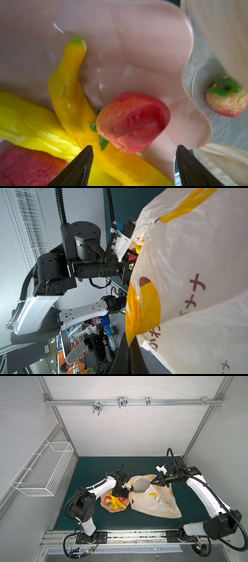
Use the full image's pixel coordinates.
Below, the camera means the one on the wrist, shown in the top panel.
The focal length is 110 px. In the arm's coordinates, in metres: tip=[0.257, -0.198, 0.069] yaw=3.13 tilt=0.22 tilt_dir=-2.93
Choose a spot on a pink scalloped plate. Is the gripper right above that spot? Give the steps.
Pink scalloped plate: at (132, 41)
Where the gripper would land: (133, 153)
Gap right in the picture ≈ 0.002 m
Gap up in the picture ≈ 0.085 m
Picture right, in the arm's axes = (cos(yaw), sin(yaw)) = (cos(3.13), sin(3.13)) = (-1.000, 0.012)
Picture up, in the arm's axes = (-sin(yaw), cos(yaw)) = (-0.012, -1.000)
Move = gap right · picture right + gap up · picture up = 0.002 · (-1.000, 0.012) + 0.085 · (-0.012, -1.000) = (-0.003, -0.085) m
New position = tip + move = (0.257, -0.198) + (-0.003, -0.085) = (0.254, -0.283) m
Distance to move = √((-0.003)² + (-0.085)²) = 0.085 m
Lined up (within 0.02 m)? 0.085 ≥ 0.02, so no
